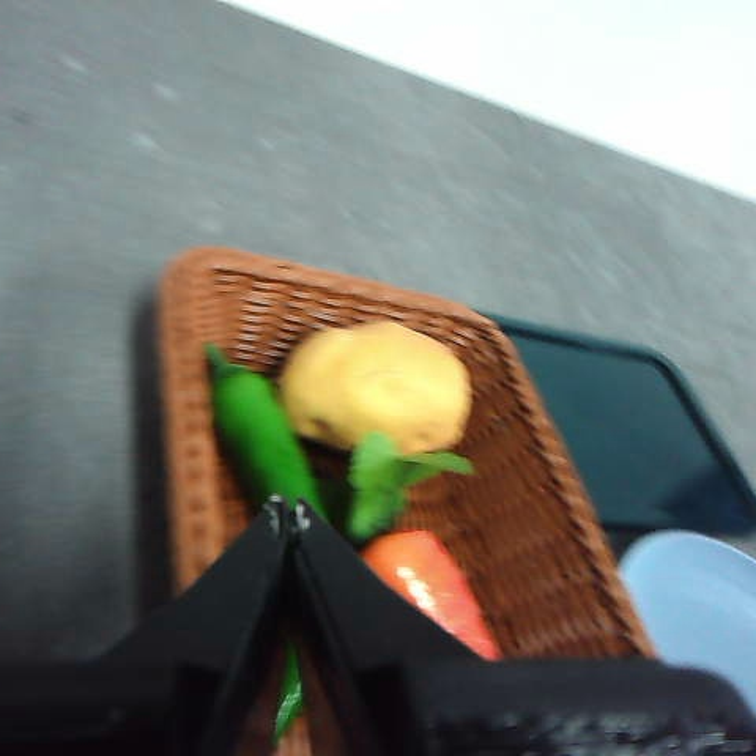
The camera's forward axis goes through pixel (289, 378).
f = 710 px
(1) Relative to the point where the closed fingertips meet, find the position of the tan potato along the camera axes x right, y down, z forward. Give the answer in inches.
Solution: (1.5, -1.0, 7.0)
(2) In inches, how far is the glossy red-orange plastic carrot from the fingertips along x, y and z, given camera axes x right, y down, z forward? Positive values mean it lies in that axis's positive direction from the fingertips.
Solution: (2.3, 2.1, 5.8)
